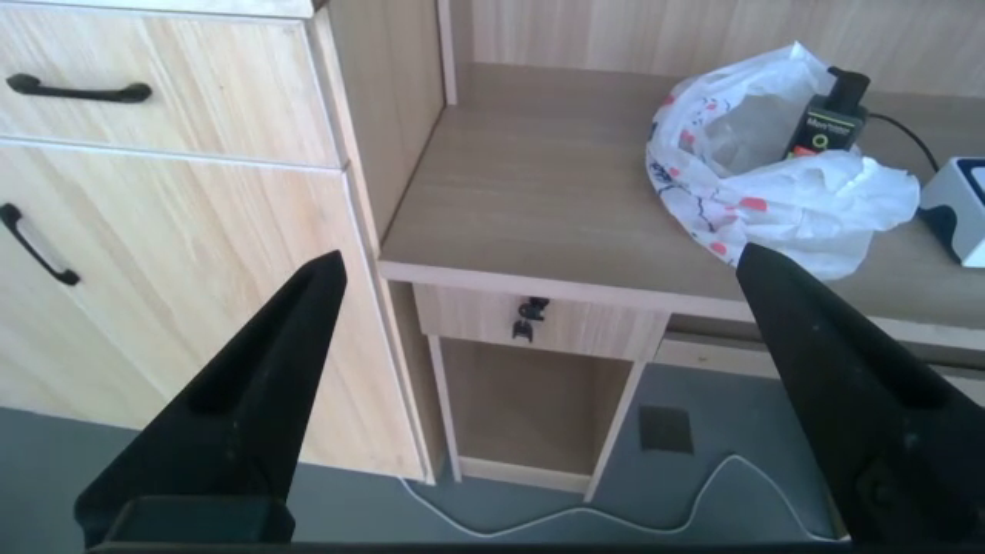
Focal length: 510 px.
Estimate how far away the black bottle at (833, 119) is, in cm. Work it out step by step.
Actual size ~ 6.0 cm
Opposite edges: (807, 106), (859, 133)
Size in the image = sqrt((859 - 807)**2 + (133 - 106)**2) = 59 px
Depth = focal length * actual size / size in the image = 510 * 6.0 / 59 = 51.9 cm
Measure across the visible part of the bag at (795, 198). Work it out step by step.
Actual size ~ 27.5 cm
Opposite edges: (699, 77), (853, 271)
Size in the image = sqrt((853 - 699)**2 + (271 - 77)**2) = 248 px
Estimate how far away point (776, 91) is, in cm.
58.9
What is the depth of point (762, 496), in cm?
103.0
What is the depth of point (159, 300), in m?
0.640
